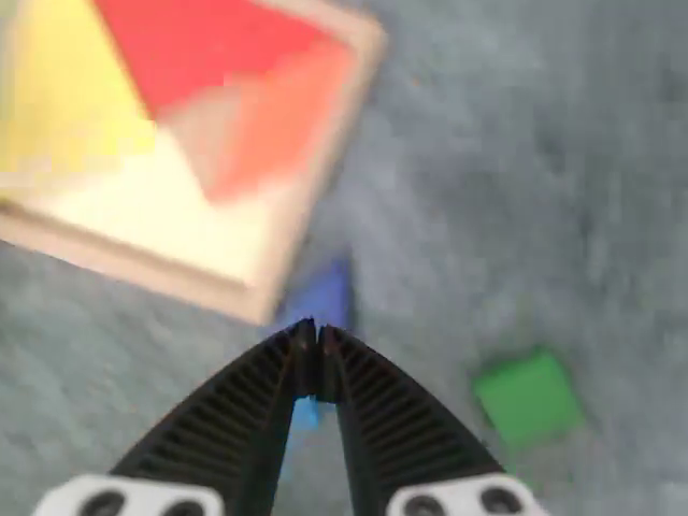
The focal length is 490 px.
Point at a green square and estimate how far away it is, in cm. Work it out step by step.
Location: (529, 396)
Opposite edges: (488, 417), (570, 382)
Size in pixels = sqrt((570 - 488)^2 + (417 - 382)^2) = 89 px
Real size ≈ 3.7 cm
Depth = focal length * real size / size in pixels = 490 * 3.7 / 89 = 20.4 cm
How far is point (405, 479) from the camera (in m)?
0.08
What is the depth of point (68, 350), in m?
0.20
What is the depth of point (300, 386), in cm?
11.3
